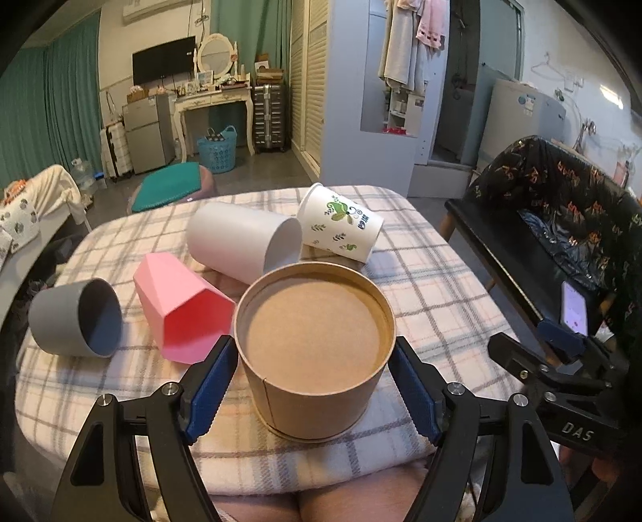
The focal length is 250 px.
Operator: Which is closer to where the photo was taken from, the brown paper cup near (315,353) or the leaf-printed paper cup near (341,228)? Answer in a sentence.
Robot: Looking at the brown paper cup near (315,353) and the leaf-printed paper cup near (341,228), the camera sits closer to the brown paper cup.
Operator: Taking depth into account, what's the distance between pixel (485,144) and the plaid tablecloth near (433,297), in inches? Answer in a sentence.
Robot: The distance separating pixel (485,144) and the plaid tablecloth near (433,297) is roughly 71.5 in.
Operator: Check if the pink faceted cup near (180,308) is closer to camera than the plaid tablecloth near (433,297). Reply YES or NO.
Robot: YES
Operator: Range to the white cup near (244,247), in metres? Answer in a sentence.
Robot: The z-distance from the camera to the white cup near (244,247) is 0.194 m.
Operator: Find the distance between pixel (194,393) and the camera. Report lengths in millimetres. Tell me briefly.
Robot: Pixel (194,393) lies at roughly 70 mm from the camera.
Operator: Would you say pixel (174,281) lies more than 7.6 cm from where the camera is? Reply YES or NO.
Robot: YES
